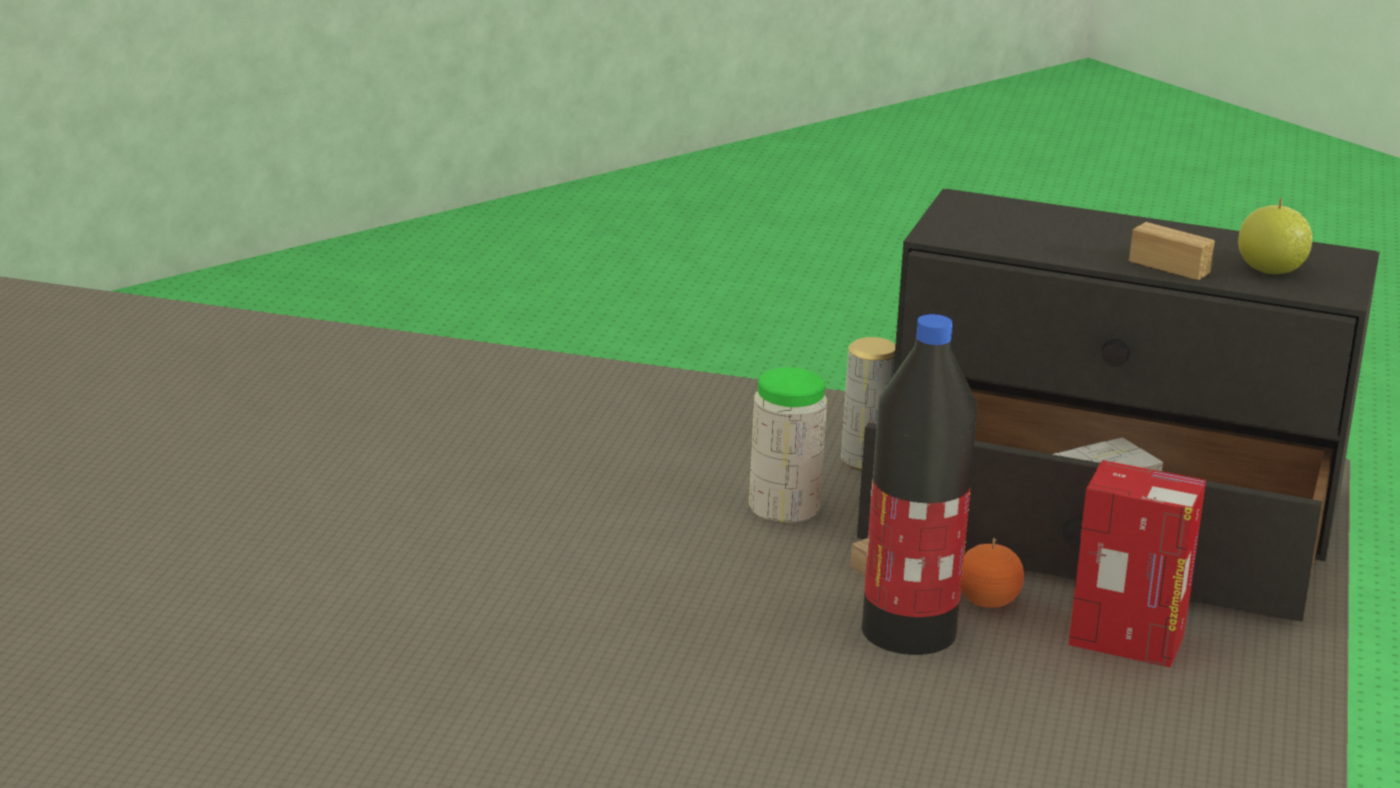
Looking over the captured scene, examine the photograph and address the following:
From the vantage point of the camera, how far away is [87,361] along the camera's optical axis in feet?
8.923

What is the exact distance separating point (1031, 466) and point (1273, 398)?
0.250 m

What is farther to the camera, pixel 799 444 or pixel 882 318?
pixel 882 318

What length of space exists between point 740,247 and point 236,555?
2566mm

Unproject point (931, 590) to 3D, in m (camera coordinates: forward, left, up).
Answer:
(2.172, -0.208, -0.177)

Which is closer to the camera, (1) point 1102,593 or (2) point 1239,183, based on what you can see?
(1) point 1102,593

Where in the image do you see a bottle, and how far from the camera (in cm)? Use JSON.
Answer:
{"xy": [920, 498], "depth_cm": 213.3}

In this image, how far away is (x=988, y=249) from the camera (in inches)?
94.28

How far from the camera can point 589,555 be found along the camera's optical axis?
92.44 inches

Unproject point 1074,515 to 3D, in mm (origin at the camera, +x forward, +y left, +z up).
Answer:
(2300, -356, -116)

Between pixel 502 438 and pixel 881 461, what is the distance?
0.572 m

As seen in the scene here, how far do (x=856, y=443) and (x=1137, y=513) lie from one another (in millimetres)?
443

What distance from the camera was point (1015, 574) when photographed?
88.88 inches

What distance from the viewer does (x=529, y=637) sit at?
7.223 feet

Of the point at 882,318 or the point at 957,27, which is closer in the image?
the point at 882,318

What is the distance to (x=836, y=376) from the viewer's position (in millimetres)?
4238

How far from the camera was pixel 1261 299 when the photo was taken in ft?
7.580

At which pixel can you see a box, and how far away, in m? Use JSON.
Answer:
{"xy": [1136, 562], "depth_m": 2.166}

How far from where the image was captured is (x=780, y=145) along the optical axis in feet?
17.640
